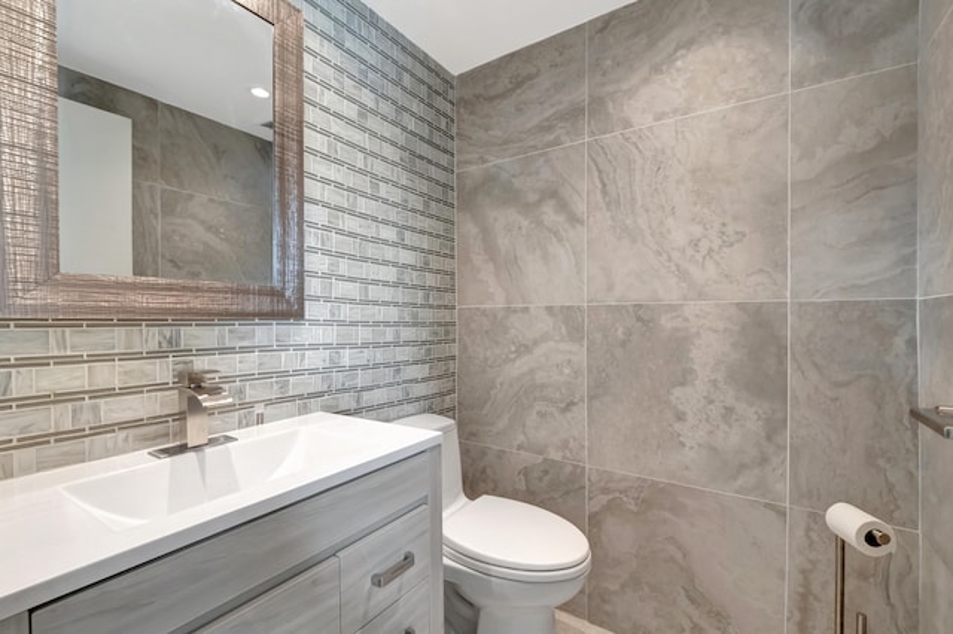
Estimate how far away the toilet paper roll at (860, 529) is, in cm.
97.0
